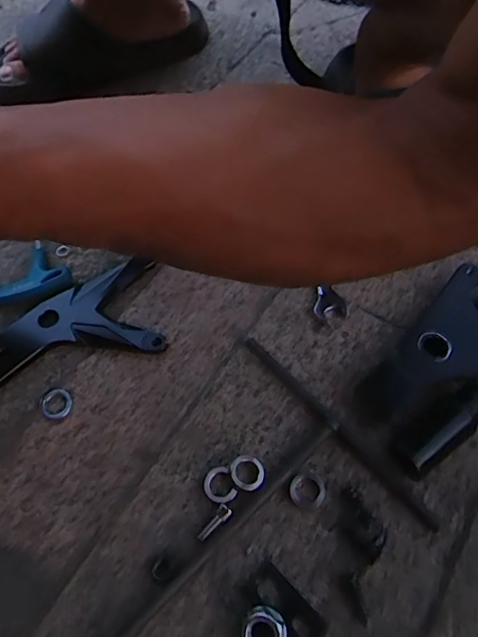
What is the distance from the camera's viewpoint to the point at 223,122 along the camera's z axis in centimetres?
18.9

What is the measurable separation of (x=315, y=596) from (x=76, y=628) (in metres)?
0.149

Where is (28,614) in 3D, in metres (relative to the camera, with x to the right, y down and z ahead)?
(-0.133, 0.187, 0.306)

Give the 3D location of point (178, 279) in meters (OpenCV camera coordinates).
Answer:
(-0.053, -0.034, 0.422)

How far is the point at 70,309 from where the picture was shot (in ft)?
1.322

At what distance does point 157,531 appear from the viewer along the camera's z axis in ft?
1.058

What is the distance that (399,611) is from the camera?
29.5cm

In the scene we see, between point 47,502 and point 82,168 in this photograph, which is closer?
point 82,168

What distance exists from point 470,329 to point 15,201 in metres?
0.323

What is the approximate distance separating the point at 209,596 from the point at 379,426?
16.1 cm

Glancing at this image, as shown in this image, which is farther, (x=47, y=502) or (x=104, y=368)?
(x=104, y=368)

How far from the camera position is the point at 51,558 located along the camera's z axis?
1.054 feet

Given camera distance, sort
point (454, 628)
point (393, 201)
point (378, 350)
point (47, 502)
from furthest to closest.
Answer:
point (378, 350) → point (47, 502) → point (454, 628) → point (393, 201)

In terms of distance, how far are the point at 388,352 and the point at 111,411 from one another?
0.218 meters

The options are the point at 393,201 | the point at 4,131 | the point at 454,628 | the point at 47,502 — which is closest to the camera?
the point at 393,201

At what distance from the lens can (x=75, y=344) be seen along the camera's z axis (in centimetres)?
39.5

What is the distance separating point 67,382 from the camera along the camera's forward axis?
38.1cm

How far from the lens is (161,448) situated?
351mm

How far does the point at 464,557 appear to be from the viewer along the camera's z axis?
30.2 centimetres

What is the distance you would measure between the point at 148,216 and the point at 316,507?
0.749 feet

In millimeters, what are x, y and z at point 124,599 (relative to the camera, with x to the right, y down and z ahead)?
(-72, 177, 305)

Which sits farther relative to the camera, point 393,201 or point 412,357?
point 412,357

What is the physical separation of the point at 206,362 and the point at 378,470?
0.487ft
